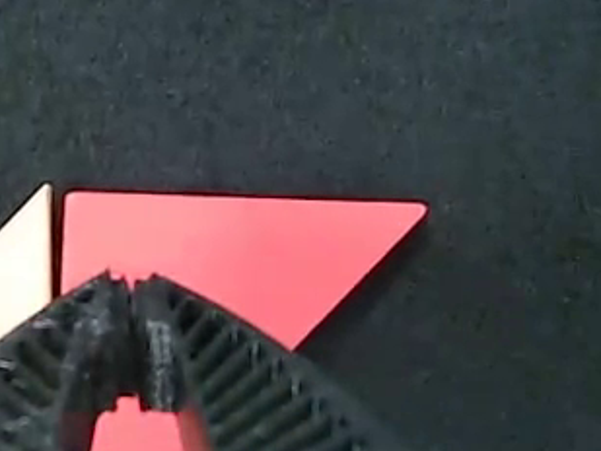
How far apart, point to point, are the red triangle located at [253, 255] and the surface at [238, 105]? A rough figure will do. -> 1in
